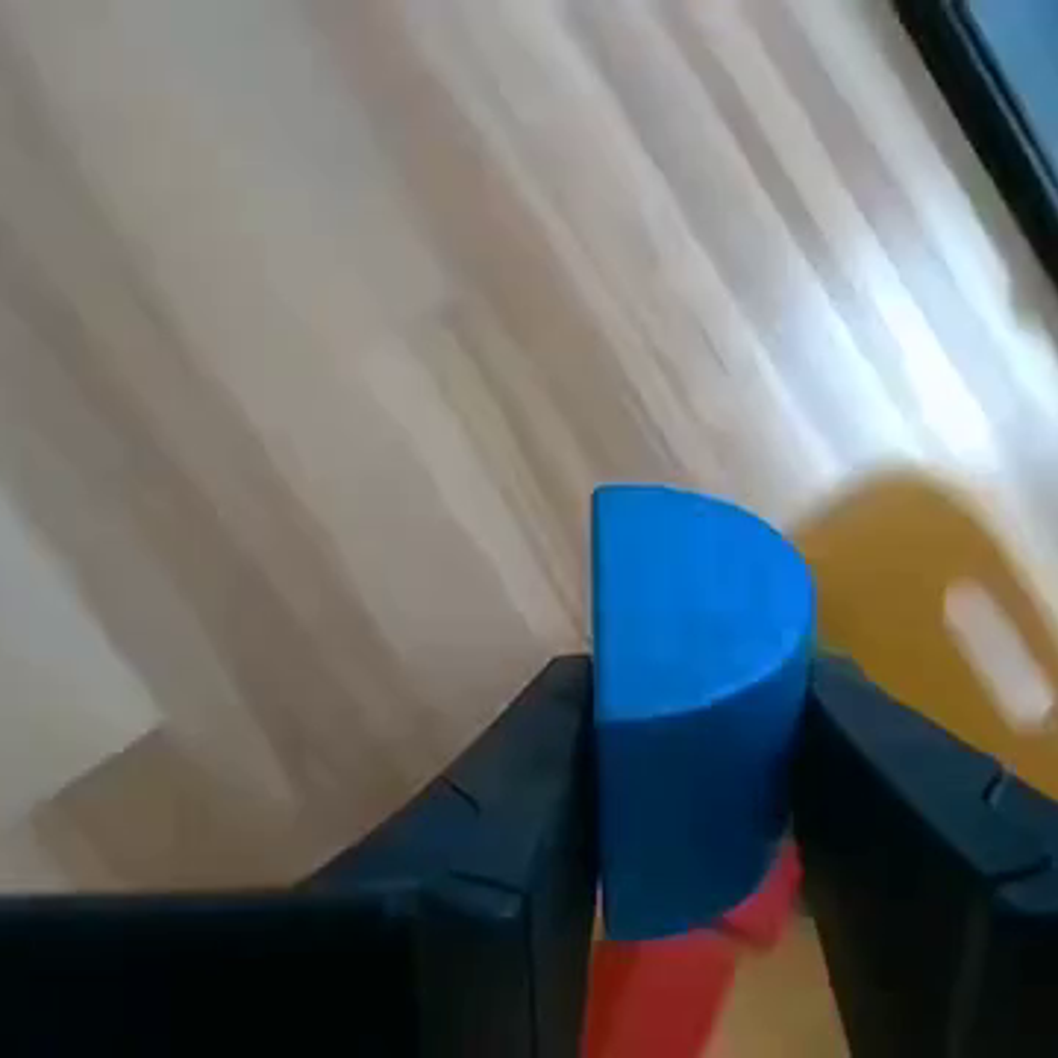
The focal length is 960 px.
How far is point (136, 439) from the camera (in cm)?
22.3
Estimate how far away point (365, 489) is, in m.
0.25
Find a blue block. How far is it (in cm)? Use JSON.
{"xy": [700, 574], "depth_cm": 9.9}
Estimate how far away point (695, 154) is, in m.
0.34
